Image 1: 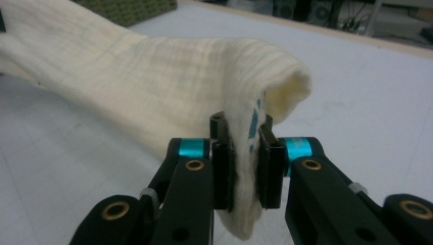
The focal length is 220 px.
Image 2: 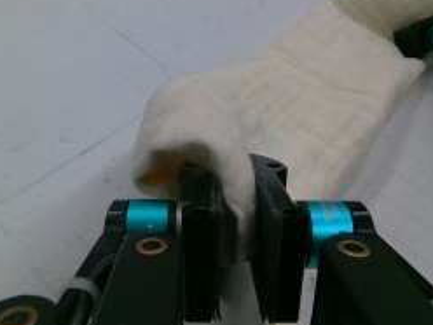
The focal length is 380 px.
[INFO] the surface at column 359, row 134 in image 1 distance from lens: 8 inches
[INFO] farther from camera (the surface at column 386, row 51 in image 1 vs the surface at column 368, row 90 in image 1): the surface at column 386, row 51 in image 1
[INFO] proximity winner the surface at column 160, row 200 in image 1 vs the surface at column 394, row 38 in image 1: the surface at column 160, row 200 in image 1
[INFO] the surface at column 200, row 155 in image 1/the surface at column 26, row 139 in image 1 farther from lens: the surface at column 26, row 139 in image 1
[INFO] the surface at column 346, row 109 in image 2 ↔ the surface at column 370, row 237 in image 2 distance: 6 inches
